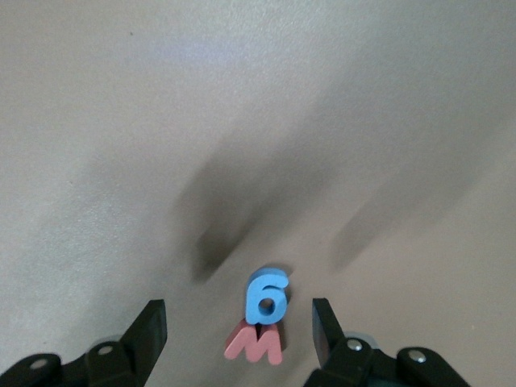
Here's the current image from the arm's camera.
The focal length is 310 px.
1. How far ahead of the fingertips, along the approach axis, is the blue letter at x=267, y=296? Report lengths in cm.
It's 1.4 centimetres.
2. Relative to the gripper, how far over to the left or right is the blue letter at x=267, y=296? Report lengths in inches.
0.6 inches to the right.
